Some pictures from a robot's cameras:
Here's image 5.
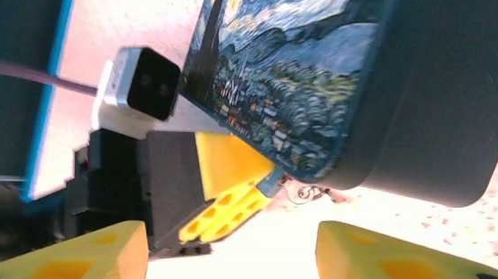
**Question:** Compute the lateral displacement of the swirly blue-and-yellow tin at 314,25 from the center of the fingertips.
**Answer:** 2.8 cm to the right.

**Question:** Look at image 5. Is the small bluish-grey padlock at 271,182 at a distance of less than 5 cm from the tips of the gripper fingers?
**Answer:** No.

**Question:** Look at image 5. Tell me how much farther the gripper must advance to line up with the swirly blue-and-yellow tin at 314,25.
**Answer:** Approx. 4.8 cm.

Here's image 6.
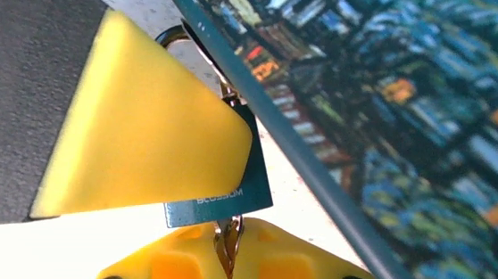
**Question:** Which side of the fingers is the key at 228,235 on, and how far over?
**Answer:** 0.1 cm to the left.

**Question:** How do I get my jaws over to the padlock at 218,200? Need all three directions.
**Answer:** 0.3 cm to the left, 2.1 cm up, 0.9 cm back.

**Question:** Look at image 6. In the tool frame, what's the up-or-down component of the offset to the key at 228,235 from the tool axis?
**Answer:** 1.1 cm up.

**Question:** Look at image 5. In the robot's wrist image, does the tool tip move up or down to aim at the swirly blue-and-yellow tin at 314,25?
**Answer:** Up.

